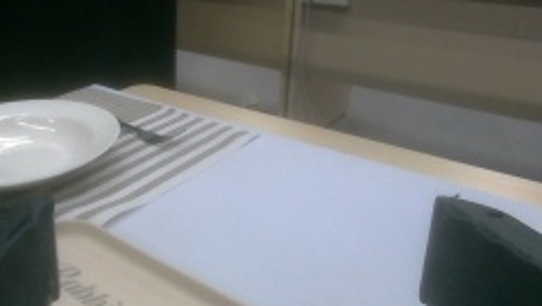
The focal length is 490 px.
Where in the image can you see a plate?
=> column 10, row 141
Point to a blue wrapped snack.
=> I can't tell, because I don't see any blue wrapped snack.
